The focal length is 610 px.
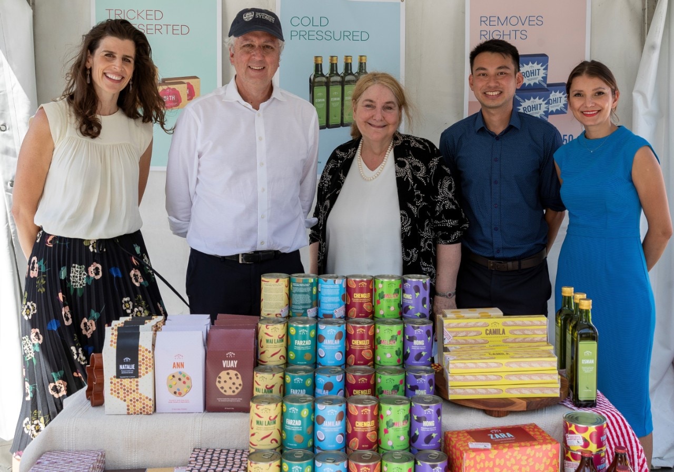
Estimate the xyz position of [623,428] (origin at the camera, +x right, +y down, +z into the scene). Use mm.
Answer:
(771, 517, 1653)

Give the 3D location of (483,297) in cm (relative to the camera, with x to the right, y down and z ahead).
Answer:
(69, 29, 289)

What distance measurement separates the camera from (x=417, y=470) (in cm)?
137

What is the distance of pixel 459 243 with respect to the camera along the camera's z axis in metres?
2.73

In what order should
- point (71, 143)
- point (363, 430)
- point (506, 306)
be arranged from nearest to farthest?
point (363, 430) → point (71, 143) → point (506, 306)

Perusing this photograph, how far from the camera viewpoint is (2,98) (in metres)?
3.00

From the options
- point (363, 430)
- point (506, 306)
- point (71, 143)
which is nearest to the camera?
point (363, 430)

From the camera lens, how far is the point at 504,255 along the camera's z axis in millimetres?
2859

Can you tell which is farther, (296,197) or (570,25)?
(570,25)

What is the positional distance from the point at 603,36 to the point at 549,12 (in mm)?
320

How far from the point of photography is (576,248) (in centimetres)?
267

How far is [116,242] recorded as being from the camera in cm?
246

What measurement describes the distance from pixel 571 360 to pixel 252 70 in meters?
1.72

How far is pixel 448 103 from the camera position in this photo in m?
3.41

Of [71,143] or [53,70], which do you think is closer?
[71,143]

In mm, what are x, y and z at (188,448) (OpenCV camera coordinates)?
(-382, 548, 1585)

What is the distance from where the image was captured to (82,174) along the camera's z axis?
2408mm

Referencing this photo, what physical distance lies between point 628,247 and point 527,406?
1247 millimetres

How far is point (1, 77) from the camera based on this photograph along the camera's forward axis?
2.99 meters

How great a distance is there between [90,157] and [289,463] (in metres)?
1.63

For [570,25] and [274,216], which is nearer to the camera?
[274,216]

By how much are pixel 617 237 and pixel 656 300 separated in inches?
40.9

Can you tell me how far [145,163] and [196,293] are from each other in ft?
2.08
